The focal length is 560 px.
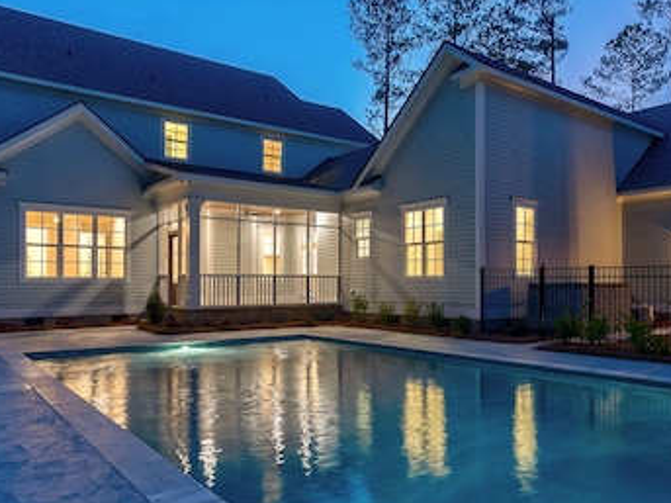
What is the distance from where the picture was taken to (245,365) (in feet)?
34.1

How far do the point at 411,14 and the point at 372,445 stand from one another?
82.3 ft

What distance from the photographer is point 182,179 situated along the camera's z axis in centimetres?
1502

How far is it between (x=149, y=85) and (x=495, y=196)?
43.5ft

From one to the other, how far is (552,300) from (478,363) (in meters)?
4.18

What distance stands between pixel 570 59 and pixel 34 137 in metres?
22.3

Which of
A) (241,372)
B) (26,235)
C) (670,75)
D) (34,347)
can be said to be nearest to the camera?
(241,372)

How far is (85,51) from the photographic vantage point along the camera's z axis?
20.7 meters

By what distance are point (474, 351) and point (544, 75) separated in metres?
19.2

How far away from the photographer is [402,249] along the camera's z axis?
15284mm

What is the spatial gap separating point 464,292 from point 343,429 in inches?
304

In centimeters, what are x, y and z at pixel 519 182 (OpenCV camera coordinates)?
(460, -170, 1329)

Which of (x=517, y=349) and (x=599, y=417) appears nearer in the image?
(x=599, y=417)

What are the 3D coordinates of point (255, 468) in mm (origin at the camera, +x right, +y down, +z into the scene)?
(-661, 1893, 4953)

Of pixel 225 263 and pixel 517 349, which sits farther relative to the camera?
pixel 225 263

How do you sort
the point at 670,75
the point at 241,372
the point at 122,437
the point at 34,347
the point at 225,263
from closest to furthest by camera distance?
the point at 122,437
the point at 241,372
the point at 34,347
the point at 225,263
the point at 670,75

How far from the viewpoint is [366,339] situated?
40.9 feet

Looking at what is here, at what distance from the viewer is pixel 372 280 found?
16.3 metres

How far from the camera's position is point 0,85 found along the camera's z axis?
17.6 metres

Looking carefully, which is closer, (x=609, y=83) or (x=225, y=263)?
(x=225, y=263)

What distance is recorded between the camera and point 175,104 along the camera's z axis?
20.0 m

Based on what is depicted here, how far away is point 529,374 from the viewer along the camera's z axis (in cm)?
852

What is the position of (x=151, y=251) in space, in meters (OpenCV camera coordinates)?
(-5.23, 0.03, 17.52)
